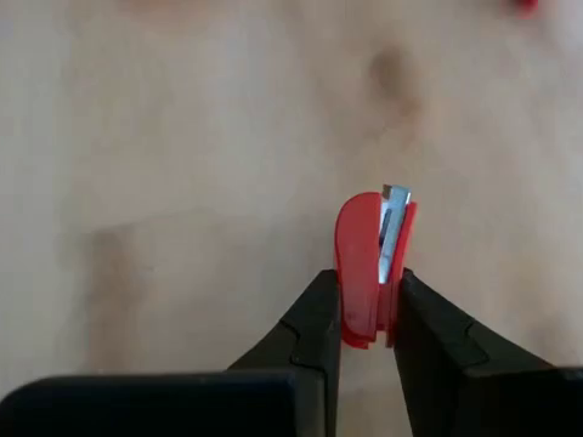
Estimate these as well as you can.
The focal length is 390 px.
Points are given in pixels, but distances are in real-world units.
- point (235, 135) to point (334, 162) straight line: 3.6 centimeters
- point (156, 64) distance from viewpoint: 15.2 centimeters
- point (235, 135) depth estimate: 14.0 centimeters
- est. distance point (502, 147) to point (140, 188): 12.6 centimeters
- camera range to point (140, 188): 13.3 centimeters
- depth at point (502, 147): 13.7 centimeters
- straight-line distance point (38, 64) to point (233, 137): 7.8 centimeters
- point (38, 64) depth (from camera): 15.3 centimeters
